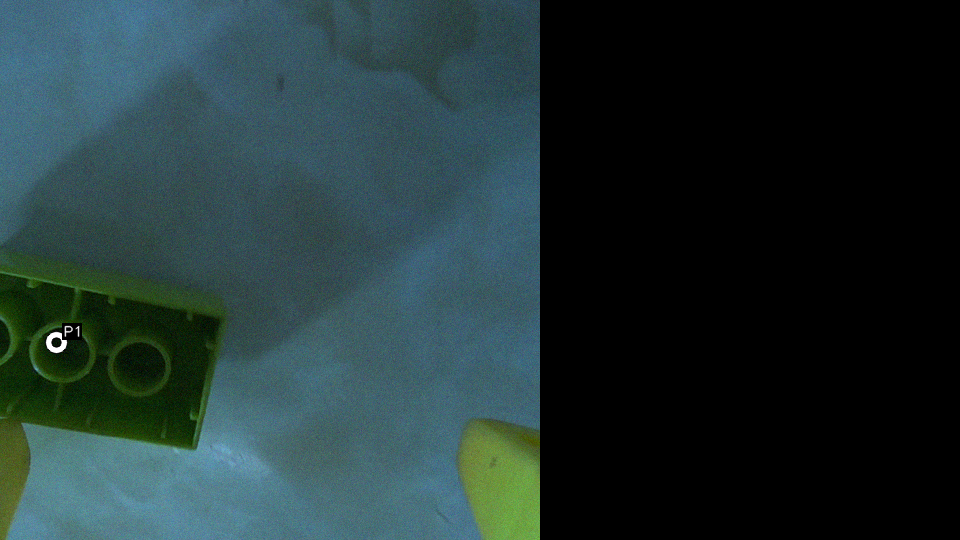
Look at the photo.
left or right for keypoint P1 left
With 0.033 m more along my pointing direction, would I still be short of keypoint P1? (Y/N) N
